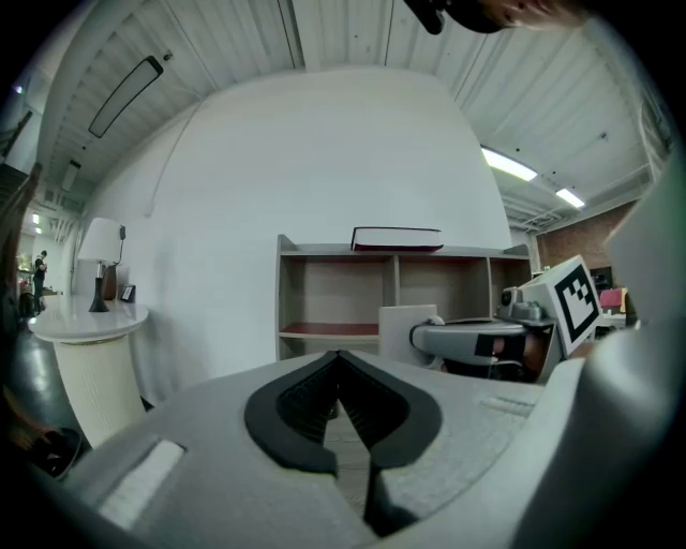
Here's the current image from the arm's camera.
Prompt: Estimate the distance from the camera to the spot at pixel (463, 245).
Response: approx. 53.7cm

Prompt: Do you have the shelf in sight? Return a boolean.
Response: true

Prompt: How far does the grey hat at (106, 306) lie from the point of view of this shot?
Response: not in the image

